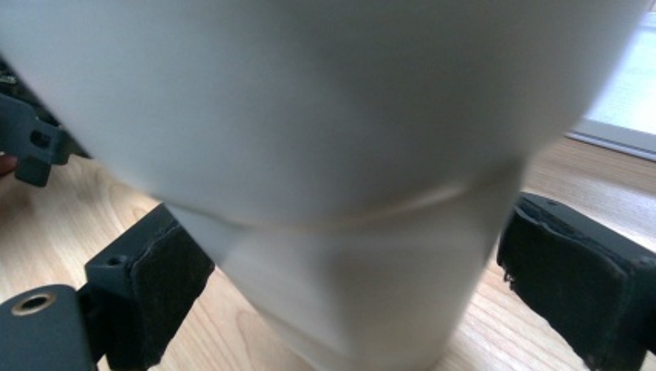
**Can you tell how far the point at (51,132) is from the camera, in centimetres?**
I'd say 18.2 cm.

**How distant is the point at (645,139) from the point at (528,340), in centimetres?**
It comes to 12.1 cm.

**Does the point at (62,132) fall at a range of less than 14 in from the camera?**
yes

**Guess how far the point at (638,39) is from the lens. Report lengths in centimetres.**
22.4 cm.

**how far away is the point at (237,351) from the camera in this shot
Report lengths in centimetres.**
It's 13.7 cm away.

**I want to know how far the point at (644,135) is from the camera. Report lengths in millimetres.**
The depth is 163 mm.

